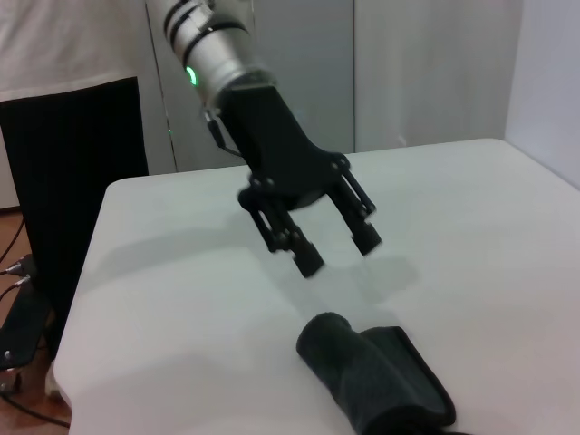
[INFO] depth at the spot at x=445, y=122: 137.3 centimetres
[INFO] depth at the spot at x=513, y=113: 79.9 centimetres
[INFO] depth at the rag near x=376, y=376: 37.6 centimetres
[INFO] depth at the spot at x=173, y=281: 55.0 centimetres
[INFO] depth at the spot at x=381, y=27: 167.4 centimetres
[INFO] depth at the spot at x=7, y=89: 103.9 centimetres
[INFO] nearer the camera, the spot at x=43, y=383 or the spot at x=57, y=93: the spot at x=57, y=93
